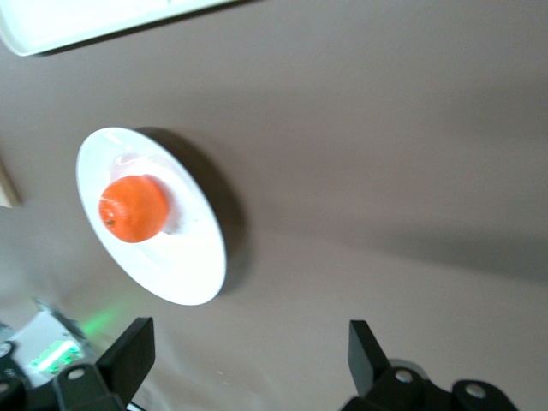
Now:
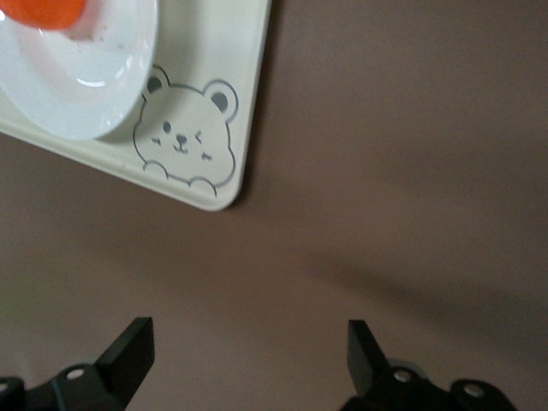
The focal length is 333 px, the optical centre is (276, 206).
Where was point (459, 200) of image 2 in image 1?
out of view
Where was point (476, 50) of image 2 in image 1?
out of view
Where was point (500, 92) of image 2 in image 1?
out of view
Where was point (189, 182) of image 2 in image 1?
out of view
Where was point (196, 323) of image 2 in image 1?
[308, 169]
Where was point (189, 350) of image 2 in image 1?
[310, 216]
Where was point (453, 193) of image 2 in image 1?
out of view
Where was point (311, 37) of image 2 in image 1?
out of view
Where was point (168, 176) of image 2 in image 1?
out of view
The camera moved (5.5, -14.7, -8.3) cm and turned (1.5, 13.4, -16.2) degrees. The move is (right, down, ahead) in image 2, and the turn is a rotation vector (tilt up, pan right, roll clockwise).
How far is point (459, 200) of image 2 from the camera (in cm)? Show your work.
In image 1: out of view, so can't triangulate
Depth by eye ≈ 21.8 cm
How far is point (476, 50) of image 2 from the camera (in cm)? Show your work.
In image 1: out of view, so can't triangulate
Depth by eye ≈ 19.2 cm
